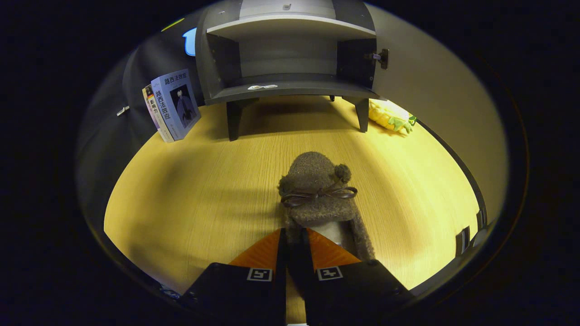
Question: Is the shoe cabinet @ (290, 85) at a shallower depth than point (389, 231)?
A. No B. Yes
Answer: A.

